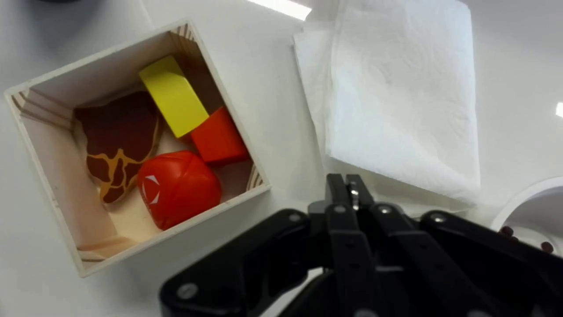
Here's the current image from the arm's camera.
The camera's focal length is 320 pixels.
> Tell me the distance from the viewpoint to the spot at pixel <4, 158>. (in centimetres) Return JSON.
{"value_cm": 26.3}
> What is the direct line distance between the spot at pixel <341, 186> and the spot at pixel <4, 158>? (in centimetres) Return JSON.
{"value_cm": 27.8}
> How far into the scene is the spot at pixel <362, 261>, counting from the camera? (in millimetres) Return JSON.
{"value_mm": 90}
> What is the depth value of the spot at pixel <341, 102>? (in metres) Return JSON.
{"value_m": 0.254}
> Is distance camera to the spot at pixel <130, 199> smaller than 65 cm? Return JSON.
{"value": true}
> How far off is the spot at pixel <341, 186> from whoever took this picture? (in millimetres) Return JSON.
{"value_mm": 152}
